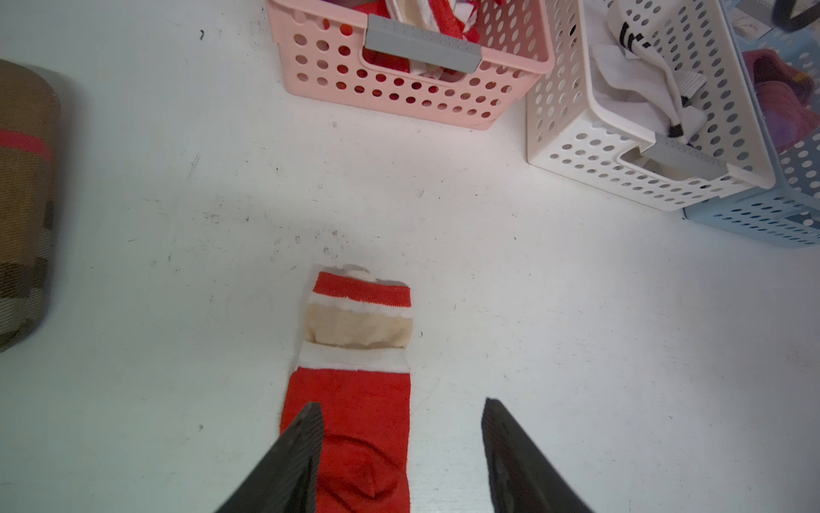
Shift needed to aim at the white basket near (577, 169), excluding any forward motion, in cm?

right 17.2cm, then up 2.8cm

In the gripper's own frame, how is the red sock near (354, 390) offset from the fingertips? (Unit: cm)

left 3.3cm, then down 7.5cm, then forward 7.0cm

